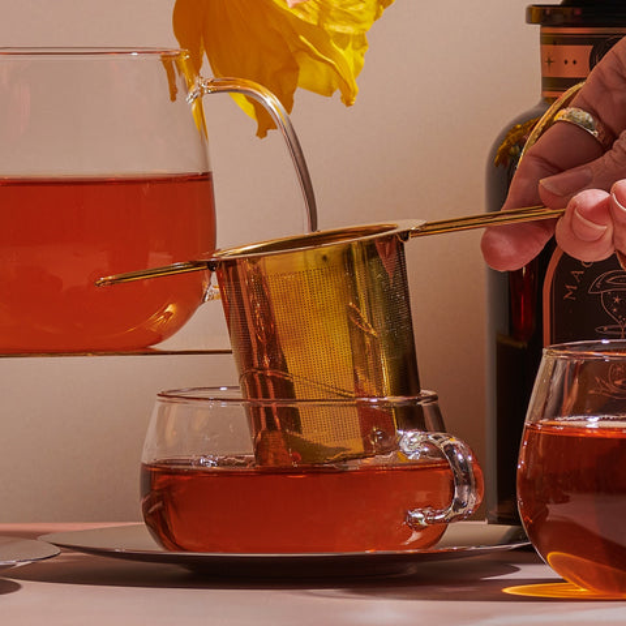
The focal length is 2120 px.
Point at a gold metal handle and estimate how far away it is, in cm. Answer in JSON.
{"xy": [487, 221], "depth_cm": 73.0}
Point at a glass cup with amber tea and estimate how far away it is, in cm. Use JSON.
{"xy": [300, 474], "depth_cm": 72.5}
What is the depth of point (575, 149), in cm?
81.1
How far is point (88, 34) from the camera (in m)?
1.054
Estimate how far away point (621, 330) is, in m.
0.869
